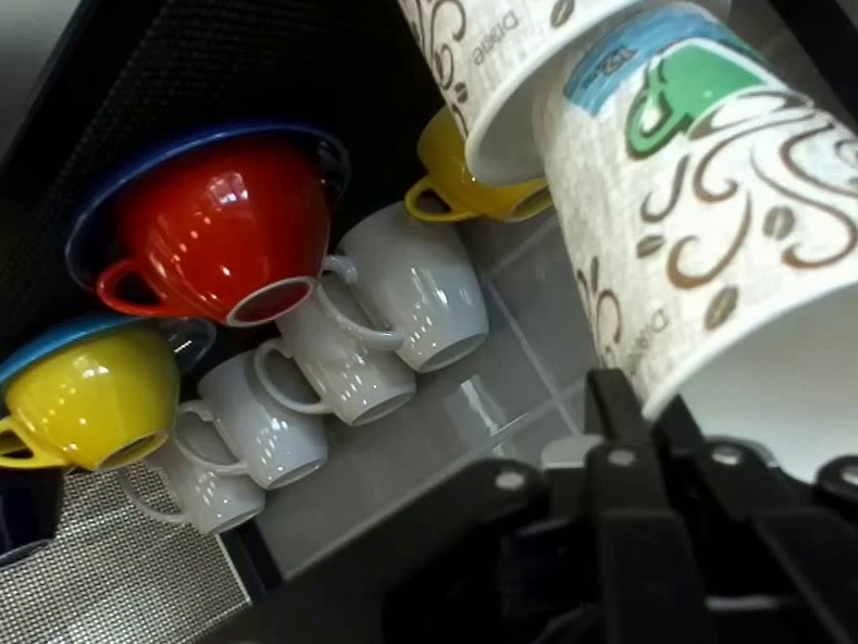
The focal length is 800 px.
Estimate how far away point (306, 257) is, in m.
0.358
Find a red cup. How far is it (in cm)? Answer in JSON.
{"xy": [220, 215], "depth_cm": 33.6}
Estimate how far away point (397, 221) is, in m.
0.523
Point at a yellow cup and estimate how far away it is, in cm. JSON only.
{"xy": [95, 395], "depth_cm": 43.4}
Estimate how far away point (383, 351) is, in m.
0.564
